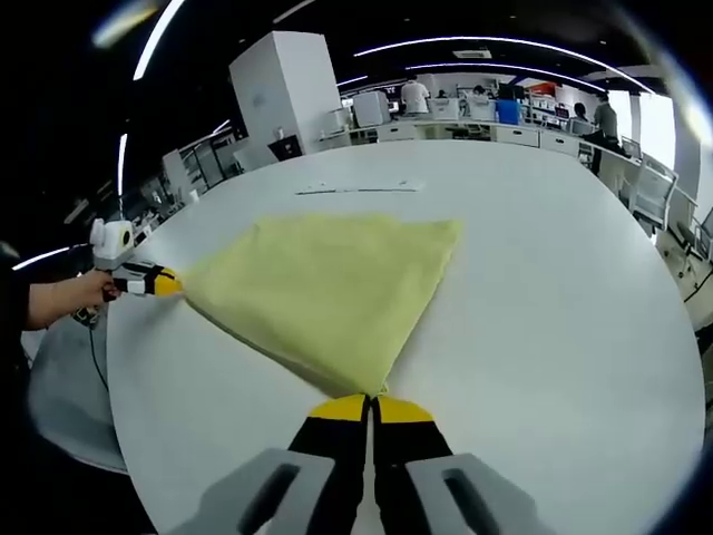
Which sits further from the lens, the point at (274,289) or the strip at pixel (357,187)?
The strip at pixel (357,187).
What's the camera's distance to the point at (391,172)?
49.2 centimetres.
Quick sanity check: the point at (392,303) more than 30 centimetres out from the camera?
No.
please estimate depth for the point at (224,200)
80.8 centimetres.
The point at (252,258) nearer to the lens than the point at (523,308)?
No.
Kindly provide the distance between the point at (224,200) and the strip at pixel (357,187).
70.3 centimetres.
